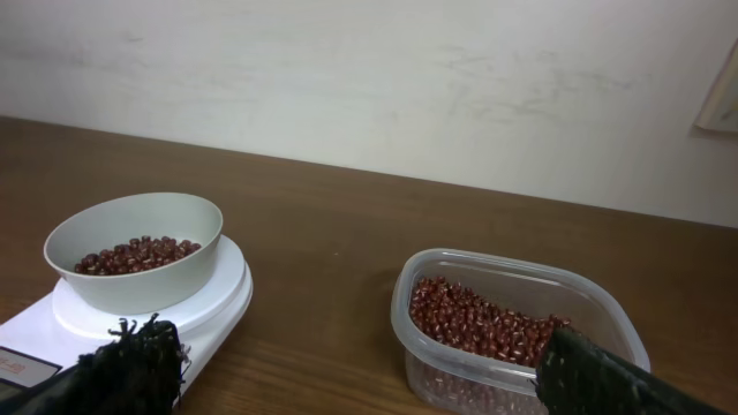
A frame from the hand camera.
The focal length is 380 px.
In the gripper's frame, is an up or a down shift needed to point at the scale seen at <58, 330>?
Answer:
It's down in the gripper's frame.
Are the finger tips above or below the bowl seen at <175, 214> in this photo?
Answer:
In the photo, the finger tips are below the bowl seen at <175, 214>.
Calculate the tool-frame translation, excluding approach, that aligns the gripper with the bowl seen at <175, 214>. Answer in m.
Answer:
Go 0.175m left and 0.077m down.
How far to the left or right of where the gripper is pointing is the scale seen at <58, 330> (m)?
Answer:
It comes to 0.228m left.
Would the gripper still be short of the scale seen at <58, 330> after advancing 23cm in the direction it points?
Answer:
nope
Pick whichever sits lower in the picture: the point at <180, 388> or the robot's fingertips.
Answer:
The point at <180, 388> is lower in the picture.
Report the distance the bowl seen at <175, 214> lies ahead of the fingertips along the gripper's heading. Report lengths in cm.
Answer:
Still 23.4cm.
